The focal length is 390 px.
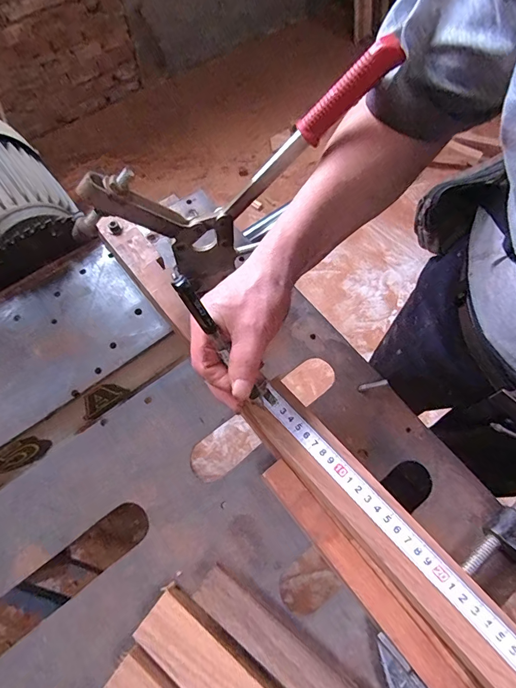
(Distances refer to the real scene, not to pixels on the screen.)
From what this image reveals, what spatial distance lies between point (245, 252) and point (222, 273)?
1.58 inches

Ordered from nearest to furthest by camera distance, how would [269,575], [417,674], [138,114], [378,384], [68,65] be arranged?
1. [417,674]
2. [269,575]
3. [378,384]
4. [68,65]
5. [138,114]

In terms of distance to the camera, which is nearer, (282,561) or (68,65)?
(282,561)

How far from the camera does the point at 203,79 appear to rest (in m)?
1.85

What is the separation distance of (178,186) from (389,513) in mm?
1539

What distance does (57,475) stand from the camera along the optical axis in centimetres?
40.2

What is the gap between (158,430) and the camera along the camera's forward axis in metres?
0.42

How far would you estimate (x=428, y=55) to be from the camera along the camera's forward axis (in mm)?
307

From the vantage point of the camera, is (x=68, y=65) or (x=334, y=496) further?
(x=68, y=65)

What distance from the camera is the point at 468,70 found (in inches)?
11.71

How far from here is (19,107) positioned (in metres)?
1.52

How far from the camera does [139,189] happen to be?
58.81 inches

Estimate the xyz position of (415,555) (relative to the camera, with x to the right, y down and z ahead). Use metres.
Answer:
(0.120, 0.161, 0.297)

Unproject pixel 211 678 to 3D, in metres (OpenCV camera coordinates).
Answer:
(-0.038, 0.267, 0.312)

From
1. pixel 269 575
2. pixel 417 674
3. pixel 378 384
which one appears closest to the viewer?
pixel 417 674

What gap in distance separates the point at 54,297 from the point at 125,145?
152.5 cm

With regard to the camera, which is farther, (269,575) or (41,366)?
(41,366)

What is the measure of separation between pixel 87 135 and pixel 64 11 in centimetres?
45.6

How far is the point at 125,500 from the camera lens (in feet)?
1.28

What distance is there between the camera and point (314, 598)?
1.178ft

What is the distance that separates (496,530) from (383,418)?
139mm

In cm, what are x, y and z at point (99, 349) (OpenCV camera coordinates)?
(-18.5, 0.6, 45.6)

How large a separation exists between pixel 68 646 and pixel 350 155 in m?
0.49
